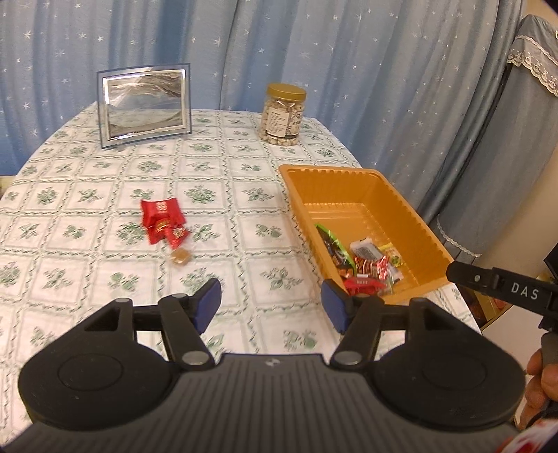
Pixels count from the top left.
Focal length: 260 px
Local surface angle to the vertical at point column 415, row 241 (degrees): 12
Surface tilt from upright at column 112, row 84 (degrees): 21
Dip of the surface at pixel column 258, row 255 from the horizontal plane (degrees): 0
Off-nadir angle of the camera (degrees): 48
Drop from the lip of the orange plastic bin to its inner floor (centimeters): 7
